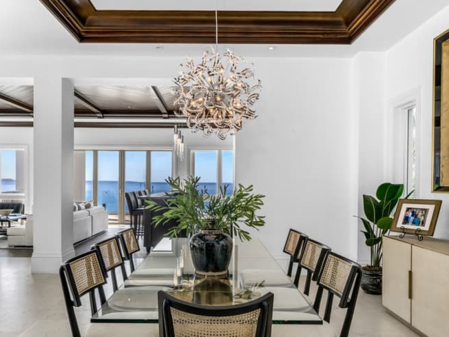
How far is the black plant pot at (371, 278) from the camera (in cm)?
457.0
